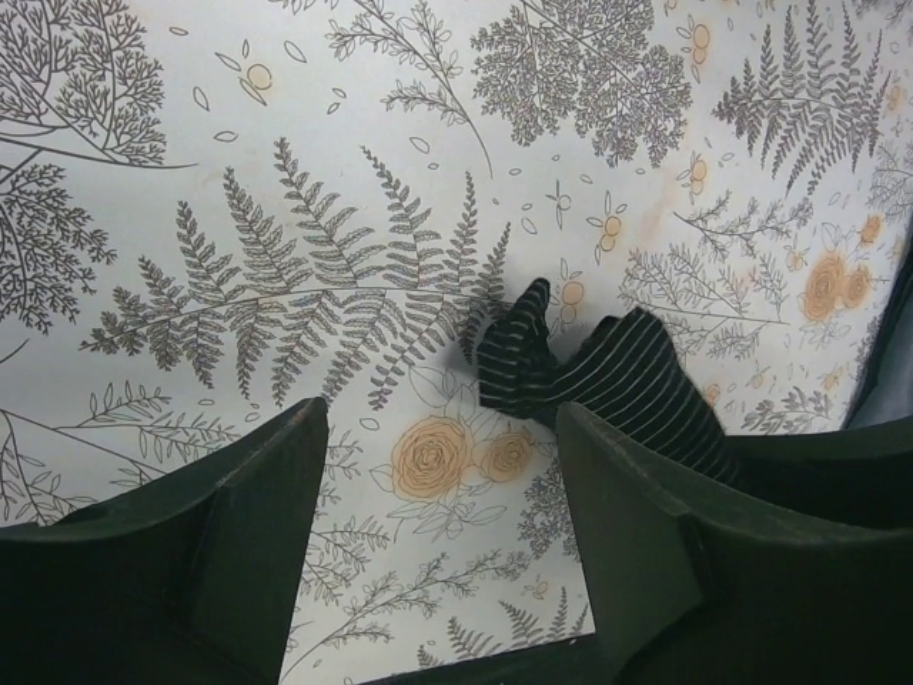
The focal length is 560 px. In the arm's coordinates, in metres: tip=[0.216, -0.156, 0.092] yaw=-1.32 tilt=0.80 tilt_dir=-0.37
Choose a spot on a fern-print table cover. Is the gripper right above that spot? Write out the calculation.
Fern-print table cover: pixel (271, 203)
Spot straight below the gripper: (340, 352)
Offset right in the image ≈ -0.022 m
Offset up in the image ≈ 0.055 m
Image right, in the arm's axes = (cos(yaw), sin(yaw)) = (cos(-1.32), sin(-1.32)) = (0.248, -0.969)
Image up, in the arm's axes = (-sin(yaw), cos(yaw)) = (0.969, 0.248)
Move = offset right * image right + offset up * image up = -0.022 * (0.248, -0.969) + 0.055 * (0.969, 0.248) = (0.048, 0.035) m
New position = tip + move = (0.216, -0.156) + (0.048, 0.035) = (0.264, -0.121) m
Distance to move = sqrt(0.048^2 + 0.035^2) = 0.059 m
Lined up (within 0.02 m)? 0.059 >= 0.02, so no
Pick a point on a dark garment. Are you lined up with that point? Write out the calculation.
Dark garment: pixel (625, 374)
Spot straight below the gripper: (340, 352)
Offset right in the image ≈ 0.089 m
Offset up in the image ≈ -0.006 m
Image right, in the arm's axes = (cos(yaw), sin(yaw)) = (cos(-1.32), sin(-1.32)) = (0.248, -0.969)
Image up, in the arm's axes = (-sin(yaw), cos(yaw)) = (0.969, 0.248)
Move = offset right * image right + offset up * image up = 0.089 * (0.248, -0.969) + (-0.006) * (0.969, 0.248) = (0.016, -0.088) m
New position = tip + move = (0.216, -0.156) + (0.016, -0.088) = (0.232, -0.244) m
Distance to move = sqrt(0.016^2 + (-0.088)^2) = 0.089 m
Lined up (within 0.02 m)? 0.089 >= 0.02, so no
